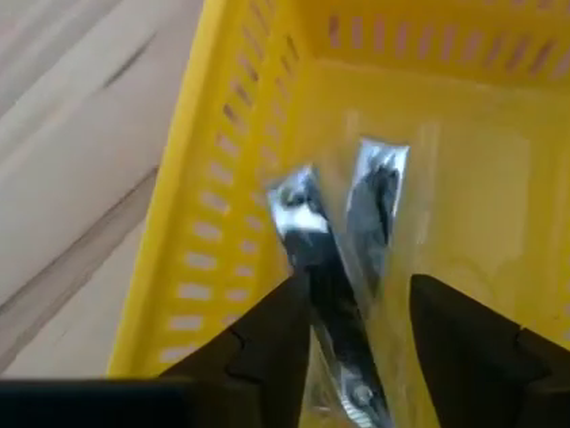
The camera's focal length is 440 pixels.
Q: Distance, the surface at (x=290, y=354) to the wrapper @ (x=352, y=393)? Roughly is fine.
A: 0.04 m.
Q: distance from camera to the wrapper @ (x=352, y=393)? Roughly is fine.
A: 0.11 m.
Q: Out of the surface at (x=416, y=294) and the surface at (x=387, y=30), which is closer in?
A: The surface at (x=416, y=294).
Q: Which is the closer of the two, the surface at (x=290, y=354) or the surface at (x=427, y=126)?
A: The surface at (x=290, y=354).
Q: What's the length of the vector from the surface at (x=416, y=294) to the surface at (x=484, y=224)? Roughly is fine.
A: 0.05 m.
Q: how far apart the surface at (x=18, y=336) and the surface at (x=427, y=126)
Roughly is fine.
A: 0.15 m.
Q: Where along the depth axis is the surface at (x=484, y=224), counting from the camera? Roughly is fine.
A: 0.13 m.
